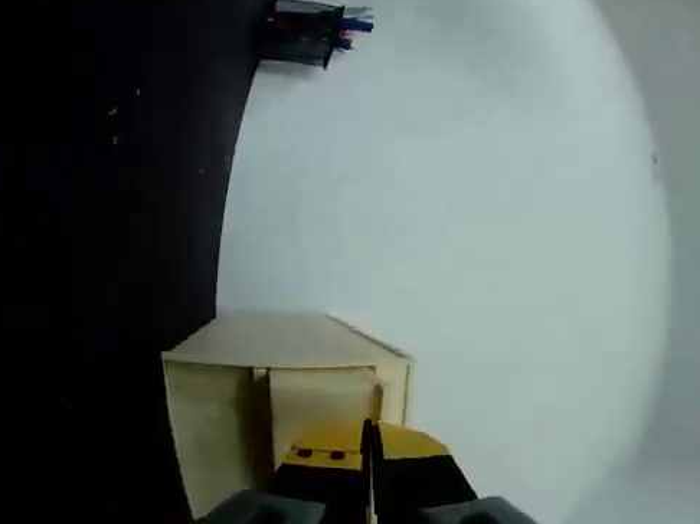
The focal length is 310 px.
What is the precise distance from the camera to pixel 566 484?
0.443m

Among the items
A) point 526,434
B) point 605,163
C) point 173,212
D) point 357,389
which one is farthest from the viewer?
point 605,163

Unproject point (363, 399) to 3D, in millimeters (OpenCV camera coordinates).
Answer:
(5, 58, 120)

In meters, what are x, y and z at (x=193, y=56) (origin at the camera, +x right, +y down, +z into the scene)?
(-0.101, -0.130, 0.141)

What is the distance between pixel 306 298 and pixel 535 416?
448 mm

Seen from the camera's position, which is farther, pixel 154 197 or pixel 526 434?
pixel 526 434

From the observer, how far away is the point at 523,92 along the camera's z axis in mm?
472

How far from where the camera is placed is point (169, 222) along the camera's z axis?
0.563ft

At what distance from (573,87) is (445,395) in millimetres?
828

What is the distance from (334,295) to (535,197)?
1.256 feet

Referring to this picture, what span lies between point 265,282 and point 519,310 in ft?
1.216

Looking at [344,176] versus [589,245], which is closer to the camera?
[344,176]

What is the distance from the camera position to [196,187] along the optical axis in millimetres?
226

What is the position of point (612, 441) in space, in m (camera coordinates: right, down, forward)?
(0.756, 0.514, 0.515)

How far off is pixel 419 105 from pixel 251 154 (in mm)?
246

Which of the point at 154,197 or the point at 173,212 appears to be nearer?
the point at 154,197

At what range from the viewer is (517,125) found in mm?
454

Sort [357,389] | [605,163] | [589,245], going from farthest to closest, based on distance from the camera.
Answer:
[605,163]
[589,245]
[357,389]

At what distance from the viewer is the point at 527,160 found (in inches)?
17.83

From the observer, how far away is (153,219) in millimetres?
143

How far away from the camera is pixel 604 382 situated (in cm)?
49.2

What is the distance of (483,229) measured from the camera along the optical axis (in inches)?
16.05

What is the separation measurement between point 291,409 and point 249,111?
1.124 ft
